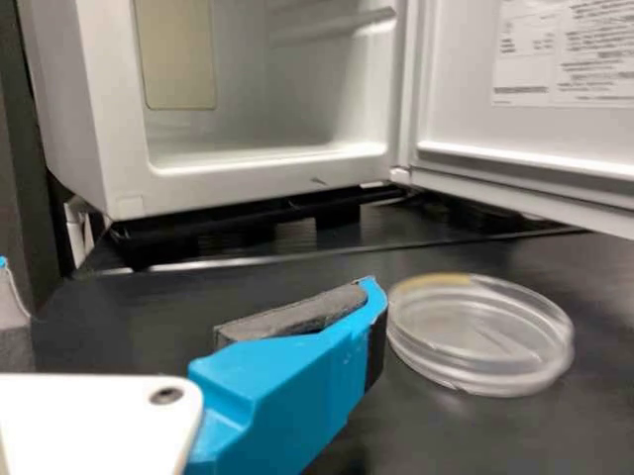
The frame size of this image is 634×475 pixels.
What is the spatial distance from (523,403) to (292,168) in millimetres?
303

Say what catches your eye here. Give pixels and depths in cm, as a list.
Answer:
- petri dish [480, 332]: 25.3 cm

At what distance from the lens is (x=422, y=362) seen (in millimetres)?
221

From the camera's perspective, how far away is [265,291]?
0.319m

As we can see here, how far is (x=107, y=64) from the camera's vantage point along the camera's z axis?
31.7 cm

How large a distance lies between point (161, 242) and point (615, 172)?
13.50 inches

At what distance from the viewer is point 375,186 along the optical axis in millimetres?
534

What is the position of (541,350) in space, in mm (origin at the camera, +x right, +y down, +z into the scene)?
(113, 58, 221)

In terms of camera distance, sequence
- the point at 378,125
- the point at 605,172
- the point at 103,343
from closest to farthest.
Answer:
the point at 103,343 → the point at 605,172 → the point at 378,125

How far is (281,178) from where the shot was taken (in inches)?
17.27

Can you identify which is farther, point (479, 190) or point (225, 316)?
point (479, 190)

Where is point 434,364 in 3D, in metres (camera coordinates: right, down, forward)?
(0.059, 0.064, 0.219)

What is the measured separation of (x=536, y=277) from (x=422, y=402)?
0.187 meters

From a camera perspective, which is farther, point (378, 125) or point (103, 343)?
point (378, 125)

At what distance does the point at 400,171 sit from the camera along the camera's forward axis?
524 mm

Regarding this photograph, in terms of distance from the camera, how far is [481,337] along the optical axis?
24.7 cm

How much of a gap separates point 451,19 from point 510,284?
0.271 meters

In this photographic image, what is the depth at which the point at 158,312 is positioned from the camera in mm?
289
